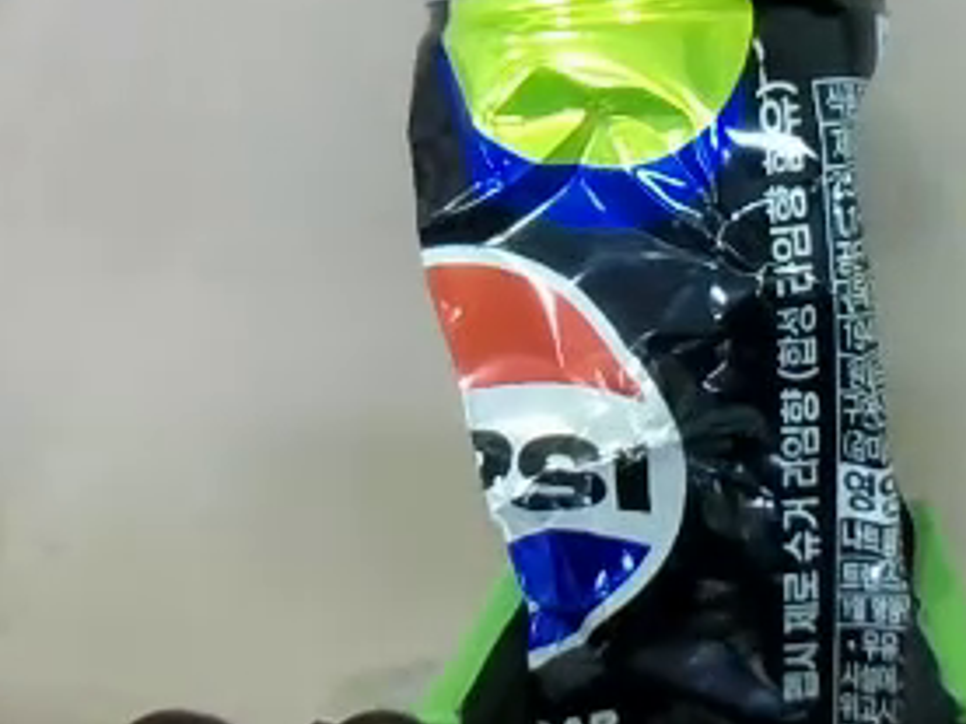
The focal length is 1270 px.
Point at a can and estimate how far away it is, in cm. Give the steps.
Pixel: (635, 113)
Opposite edges: (475, 451), (887, 436)
Span in pixels = √((887 - 475)² + (451 - 436)²) = 412 px
Actual span ≈ 4.2 cm
Distance from the camera = focal length × actual span / span in pixels = 1270 × 4.2 / 412 = 12.9 cm
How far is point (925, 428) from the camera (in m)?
0.180
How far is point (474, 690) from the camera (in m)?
0.115
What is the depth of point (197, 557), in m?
0.188
